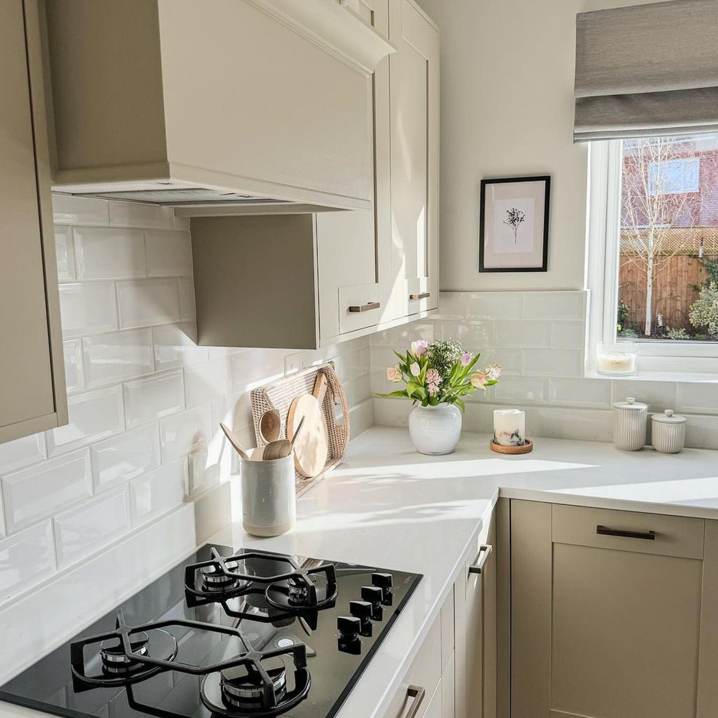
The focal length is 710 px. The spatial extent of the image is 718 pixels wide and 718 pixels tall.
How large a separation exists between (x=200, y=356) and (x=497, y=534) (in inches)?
39.9

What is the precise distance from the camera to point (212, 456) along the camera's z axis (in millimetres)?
1739

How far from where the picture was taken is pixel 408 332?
2.73 meters

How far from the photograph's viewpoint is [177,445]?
1604 mm

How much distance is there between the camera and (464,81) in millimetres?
2533

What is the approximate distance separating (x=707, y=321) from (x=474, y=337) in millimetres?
817

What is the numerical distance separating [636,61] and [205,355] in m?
1.68

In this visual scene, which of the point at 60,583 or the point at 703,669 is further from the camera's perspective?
the point at 703,669

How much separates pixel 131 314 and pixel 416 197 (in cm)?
113

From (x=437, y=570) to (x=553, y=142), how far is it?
1.60m

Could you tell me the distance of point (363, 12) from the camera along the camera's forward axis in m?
1.78

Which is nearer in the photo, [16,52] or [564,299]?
[16,52]

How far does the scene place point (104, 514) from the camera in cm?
139

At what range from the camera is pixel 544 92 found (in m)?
2.44

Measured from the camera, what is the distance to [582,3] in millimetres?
2361

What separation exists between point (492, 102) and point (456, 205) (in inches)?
14.9

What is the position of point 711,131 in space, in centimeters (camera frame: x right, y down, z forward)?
(114, -74, 228)

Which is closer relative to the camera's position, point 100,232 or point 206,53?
point 206,53

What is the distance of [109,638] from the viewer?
1.24m

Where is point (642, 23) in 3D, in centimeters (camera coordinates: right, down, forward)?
(91, -107, 225)

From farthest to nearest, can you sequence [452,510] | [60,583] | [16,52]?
[452,510]
[60,583]
[16,52]

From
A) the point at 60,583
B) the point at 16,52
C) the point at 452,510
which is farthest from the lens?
the point at 452,510

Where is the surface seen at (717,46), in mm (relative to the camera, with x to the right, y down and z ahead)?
(1113, -969, 2186)
